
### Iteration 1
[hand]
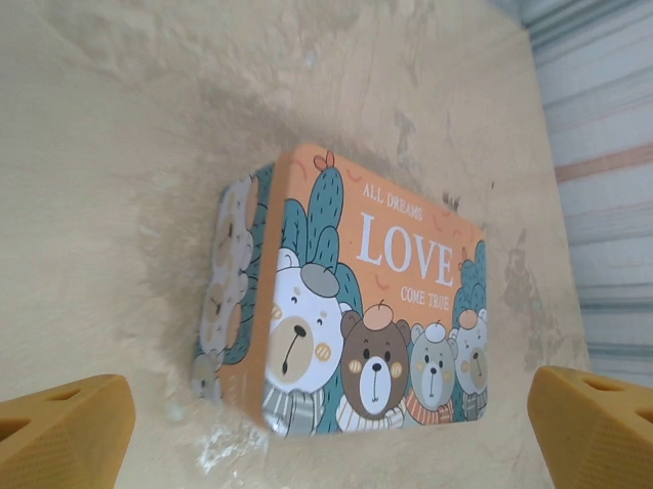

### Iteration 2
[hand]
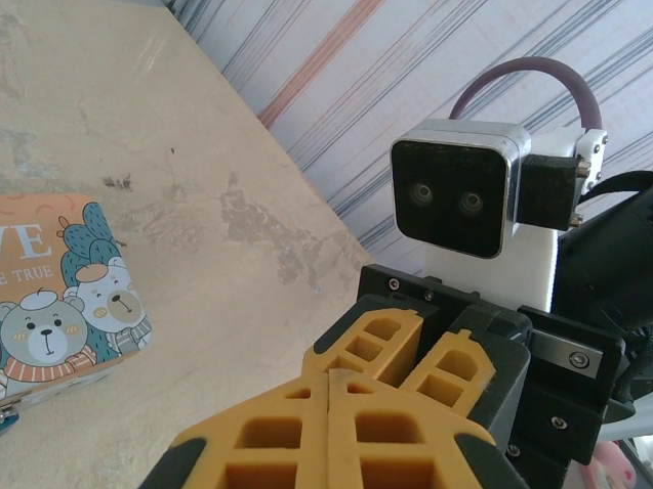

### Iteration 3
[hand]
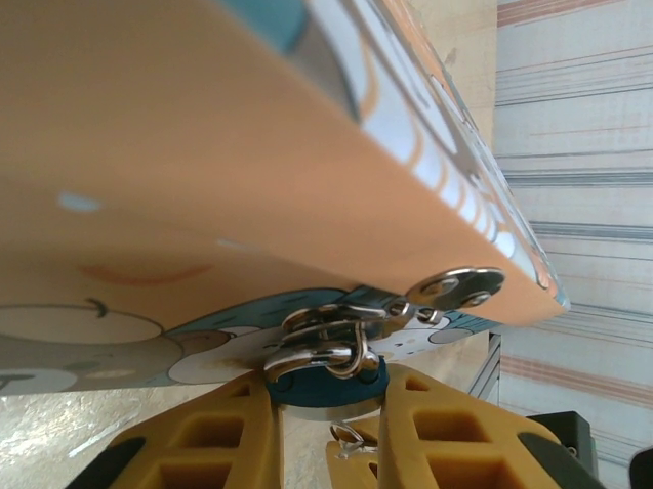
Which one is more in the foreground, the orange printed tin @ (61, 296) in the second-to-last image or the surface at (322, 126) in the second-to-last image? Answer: The orange printed tin @ (61, 296) in the second-to-last image.

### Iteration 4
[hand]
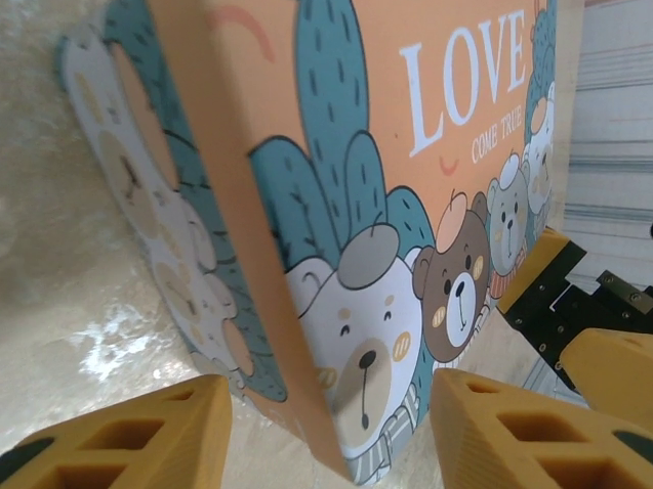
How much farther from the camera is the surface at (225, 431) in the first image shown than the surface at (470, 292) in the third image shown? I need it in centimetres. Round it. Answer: 15 centimetres.
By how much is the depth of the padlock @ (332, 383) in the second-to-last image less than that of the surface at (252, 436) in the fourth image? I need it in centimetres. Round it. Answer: 9 centimetres.
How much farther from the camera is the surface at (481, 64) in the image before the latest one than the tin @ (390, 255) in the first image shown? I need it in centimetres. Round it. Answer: 24 centimetres.
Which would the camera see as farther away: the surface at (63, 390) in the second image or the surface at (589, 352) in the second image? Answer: The surface at (63, 390) in the second image.
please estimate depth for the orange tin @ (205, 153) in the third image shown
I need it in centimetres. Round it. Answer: Around 4 centimetres.
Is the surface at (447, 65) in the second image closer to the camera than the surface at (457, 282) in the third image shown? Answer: Nope.
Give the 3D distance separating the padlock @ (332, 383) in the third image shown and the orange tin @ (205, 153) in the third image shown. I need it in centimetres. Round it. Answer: Around 6 centimetres.
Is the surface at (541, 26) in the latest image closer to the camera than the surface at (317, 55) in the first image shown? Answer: Yep.
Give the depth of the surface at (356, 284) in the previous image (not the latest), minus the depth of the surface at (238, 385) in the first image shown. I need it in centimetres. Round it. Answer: -11 centimetres.
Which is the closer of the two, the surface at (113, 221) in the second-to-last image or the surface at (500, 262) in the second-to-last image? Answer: The surface at (113, 221) in the second-to-last image.
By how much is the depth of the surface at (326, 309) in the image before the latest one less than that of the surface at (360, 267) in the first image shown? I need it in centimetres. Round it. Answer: 13 centimetres.
